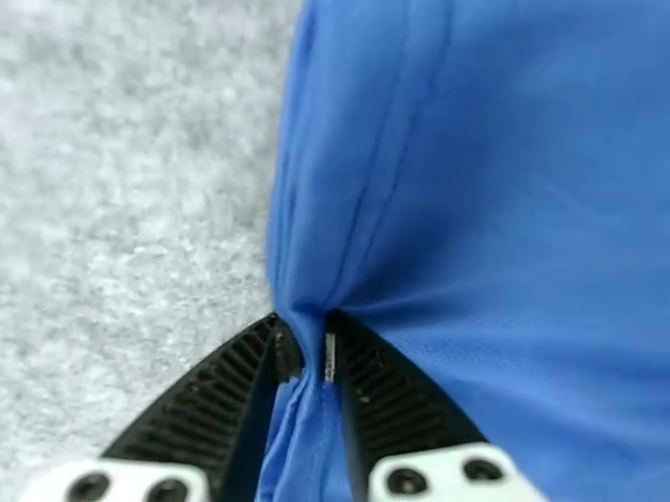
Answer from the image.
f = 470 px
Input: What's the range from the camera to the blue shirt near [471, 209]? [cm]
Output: 9.6 cm or so.
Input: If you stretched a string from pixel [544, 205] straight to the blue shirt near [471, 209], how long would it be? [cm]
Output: Somewhere around 1.5 cm.
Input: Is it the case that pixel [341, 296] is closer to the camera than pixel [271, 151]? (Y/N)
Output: N.
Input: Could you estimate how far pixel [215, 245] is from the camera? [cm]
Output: Pixel [215, 245] sits about 10.0 cm away.
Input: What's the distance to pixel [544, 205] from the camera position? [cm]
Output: Estimated at 9.6 cm.
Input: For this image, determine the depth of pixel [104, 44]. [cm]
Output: Pixel [104, 44] sits about 7.3 cm away.
